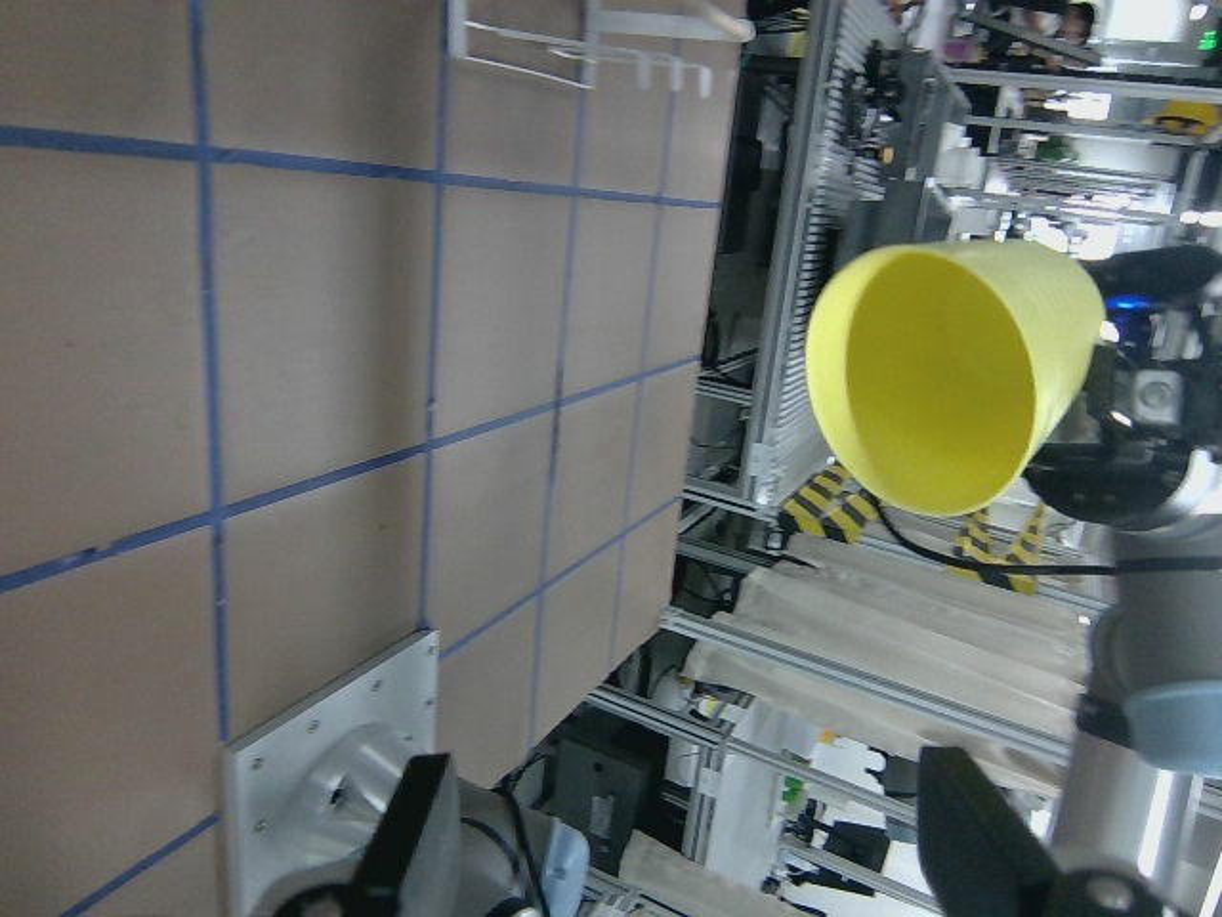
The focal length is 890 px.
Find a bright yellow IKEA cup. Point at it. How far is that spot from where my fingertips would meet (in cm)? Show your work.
Where the fingertips would meet: at (685, 779), depth ≈ 16.0 cm
Bright yellow IKEA cup: at (948, 352), depth ≈ 35.6 cm
Ahead = object depth − fingertip depth = 35.6 − 16.0 = 19.6 cm
Right of the fingertips ≈ 12.1 cm
Down from the fingertips ≈ -10.2 cm
Straight-line distance = √(ahead² + right² + down²) = √(19.6² + 12.1² + (-10.2)²) = 25.2 cm
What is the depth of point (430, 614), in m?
0.899
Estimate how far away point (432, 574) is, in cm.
88.4
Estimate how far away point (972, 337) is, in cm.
34.8
